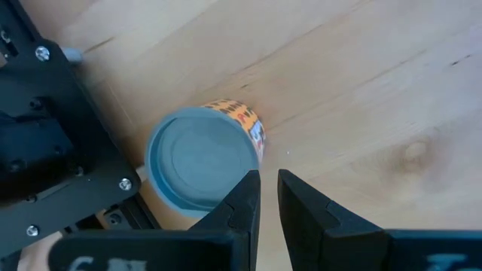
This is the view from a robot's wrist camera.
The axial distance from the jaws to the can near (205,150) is 0.030 metres.
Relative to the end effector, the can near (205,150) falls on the left.
